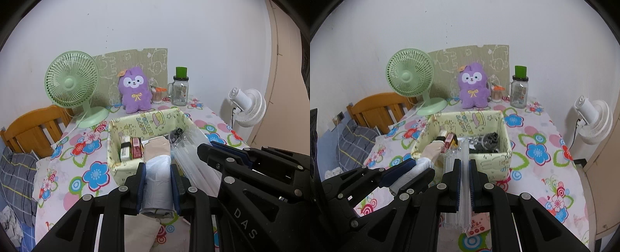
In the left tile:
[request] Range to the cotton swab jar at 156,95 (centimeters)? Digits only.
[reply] 55.8
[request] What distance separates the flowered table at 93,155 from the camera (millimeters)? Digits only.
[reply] 328
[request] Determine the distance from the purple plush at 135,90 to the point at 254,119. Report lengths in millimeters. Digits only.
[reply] 708
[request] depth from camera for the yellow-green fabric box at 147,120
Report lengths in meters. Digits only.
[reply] 0.319
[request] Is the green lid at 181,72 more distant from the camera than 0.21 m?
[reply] yes
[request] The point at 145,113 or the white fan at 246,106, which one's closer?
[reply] point at 145,113
